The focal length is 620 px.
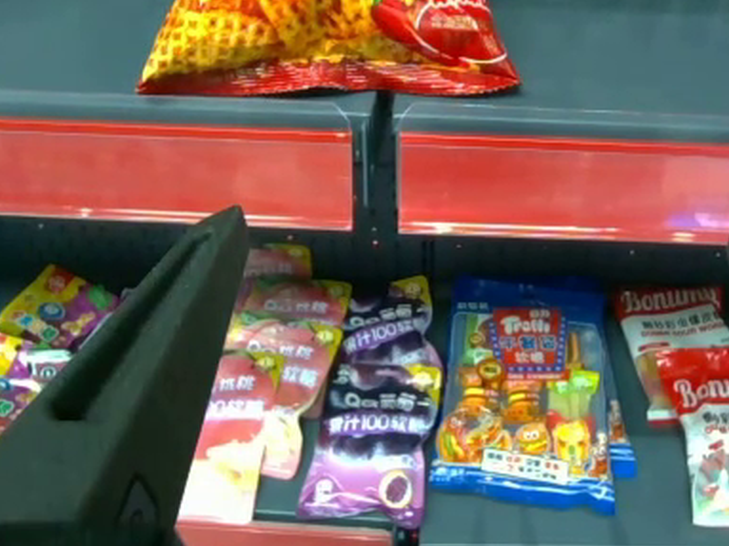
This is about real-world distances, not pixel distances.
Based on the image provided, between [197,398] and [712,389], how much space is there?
55.9 cm

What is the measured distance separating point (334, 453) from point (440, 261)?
23.4 centimetres

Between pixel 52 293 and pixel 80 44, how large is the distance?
1.547 ft

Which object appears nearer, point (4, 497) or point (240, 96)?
point (4, 497)

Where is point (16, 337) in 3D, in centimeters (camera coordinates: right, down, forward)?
(-32.9, 6.1, 64.1)

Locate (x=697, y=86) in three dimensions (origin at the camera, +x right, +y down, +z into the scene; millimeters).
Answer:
(142, -80, 247)

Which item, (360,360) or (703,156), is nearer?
(703,156)

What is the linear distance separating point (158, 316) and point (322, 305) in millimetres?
539

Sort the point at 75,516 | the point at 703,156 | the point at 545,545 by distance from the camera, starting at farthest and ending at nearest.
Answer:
1. the point at 545,545
2. the point at 703,156
3. the point at 75,516

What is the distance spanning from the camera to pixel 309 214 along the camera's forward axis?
0.250 m

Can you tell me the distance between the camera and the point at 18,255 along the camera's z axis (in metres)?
0.733

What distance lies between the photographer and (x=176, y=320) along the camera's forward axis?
0.095 metres

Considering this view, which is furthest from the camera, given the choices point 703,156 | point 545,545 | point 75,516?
point 545,545

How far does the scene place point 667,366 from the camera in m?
0.553

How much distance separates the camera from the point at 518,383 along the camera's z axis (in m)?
0.560

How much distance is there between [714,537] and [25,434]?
1.780 feet

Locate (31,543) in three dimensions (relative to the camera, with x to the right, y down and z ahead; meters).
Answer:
(-0.033, 0.027, 0.068)

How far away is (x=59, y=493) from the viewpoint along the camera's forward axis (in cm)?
7.1

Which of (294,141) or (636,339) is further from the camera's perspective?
(636,339)

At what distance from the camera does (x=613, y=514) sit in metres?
0.490

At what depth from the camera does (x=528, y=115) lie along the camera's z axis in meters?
0.234

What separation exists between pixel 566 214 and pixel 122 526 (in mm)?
199

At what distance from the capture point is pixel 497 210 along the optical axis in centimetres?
23.8
